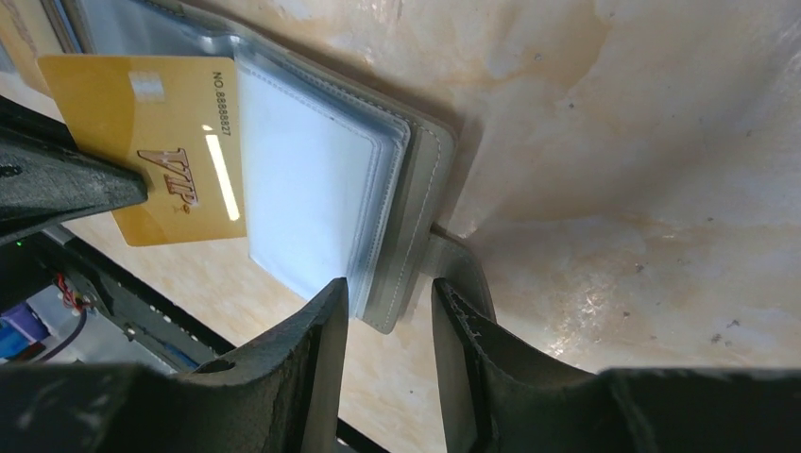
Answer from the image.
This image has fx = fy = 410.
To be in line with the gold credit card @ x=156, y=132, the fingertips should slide 0.081m left.
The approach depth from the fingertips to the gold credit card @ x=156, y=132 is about 0.037m.
